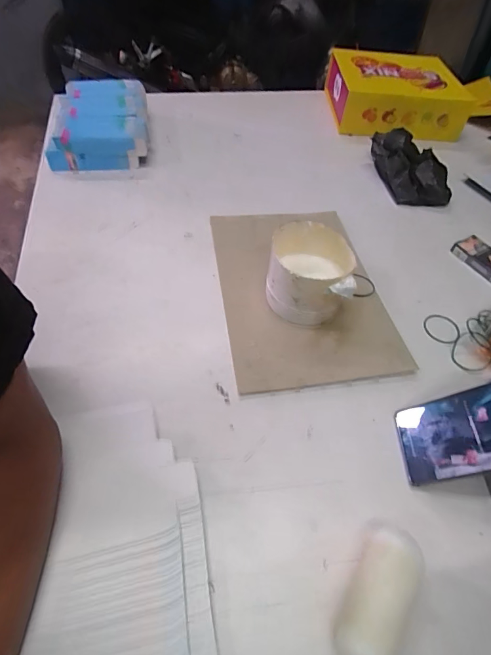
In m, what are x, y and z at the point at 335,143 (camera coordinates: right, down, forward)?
(0.190, -0.388, 0.767)

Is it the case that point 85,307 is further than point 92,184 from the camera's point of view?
No

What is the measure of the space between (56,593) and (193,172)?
639mm

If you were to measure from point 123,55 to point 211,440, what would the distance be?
2102 mm

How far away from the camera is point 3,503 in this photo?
266 mm

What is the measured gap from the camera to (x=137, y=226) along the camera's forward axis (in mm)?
571

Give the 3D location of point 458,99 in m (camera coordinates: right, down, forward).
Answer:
(0.435, -0.466, 0.735)

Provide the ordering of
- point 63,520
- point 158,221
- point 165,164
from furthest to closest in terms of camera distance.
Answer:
point 165,164, point 158,221, point 63,520

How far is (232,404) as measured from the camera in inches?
15.60

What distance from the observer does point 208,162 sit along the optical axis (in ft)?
2.351

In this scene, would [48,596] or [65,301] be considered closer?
[48,596]

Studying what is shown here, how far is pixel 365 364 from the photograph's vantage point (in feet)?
1.401

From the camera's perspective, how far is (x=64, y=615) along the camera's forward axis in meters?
0.275

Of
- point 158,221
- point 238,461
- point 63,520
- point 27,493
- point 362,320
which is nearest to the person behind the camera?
point 27,493

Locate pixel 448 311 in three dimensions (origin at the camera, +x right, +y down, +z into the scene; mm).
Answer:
(272, -22, 490)

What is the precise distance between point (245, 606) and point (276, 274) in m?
0.313

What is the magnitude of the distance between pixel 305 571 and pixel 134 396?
0.751 ft

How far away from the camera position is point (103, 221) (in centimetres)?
58.0

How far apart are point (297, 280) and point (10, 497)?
315 millimetres

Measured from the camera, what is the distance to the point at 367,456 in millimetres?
371

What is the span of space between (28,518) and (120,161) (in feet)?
1.891

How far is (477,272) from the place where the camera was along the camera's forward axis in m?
0.541

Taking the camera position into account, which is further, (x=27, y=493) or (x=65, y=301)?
(x=65, y=301)
